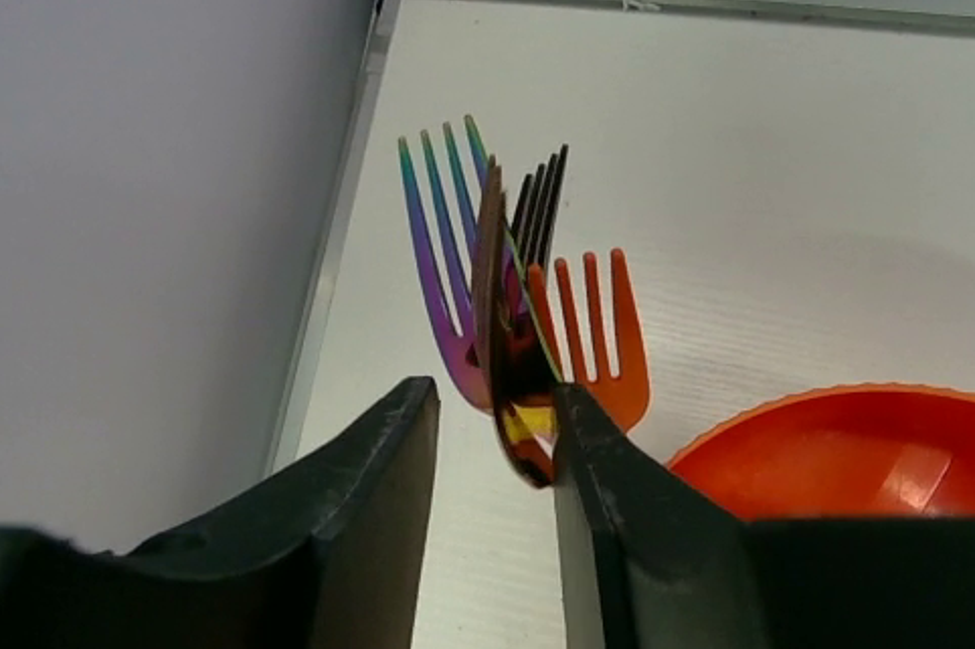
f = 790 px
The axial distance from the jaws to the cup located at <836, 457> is 2 cm.
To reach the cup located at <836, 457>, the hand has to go right.
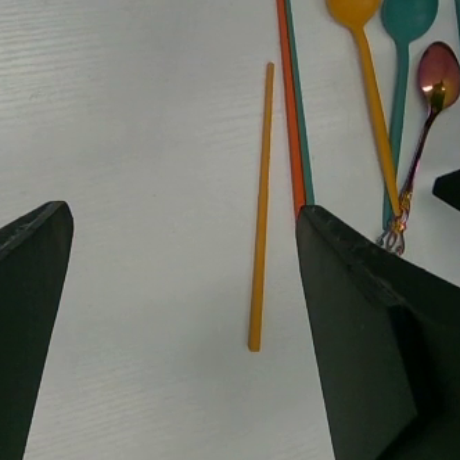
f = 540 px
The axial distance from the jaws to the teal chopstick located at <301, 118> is 17 cm.
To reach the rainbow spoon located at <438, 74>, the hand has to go right.
